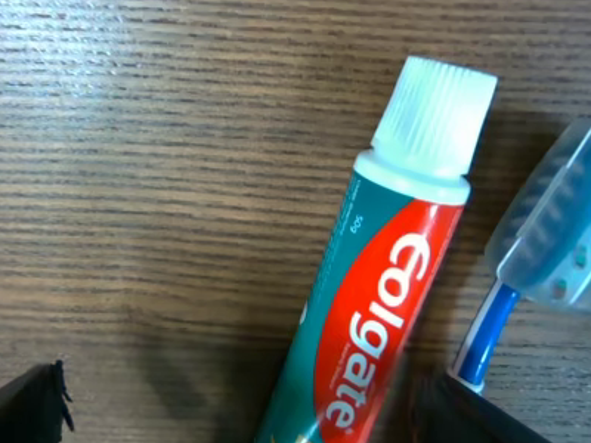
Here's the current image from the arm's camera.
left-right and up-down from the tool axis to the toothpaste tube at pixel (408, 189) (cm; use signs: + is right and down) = 3.1, -3.9
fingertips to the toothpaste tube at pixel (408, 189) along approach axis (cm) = 0.8
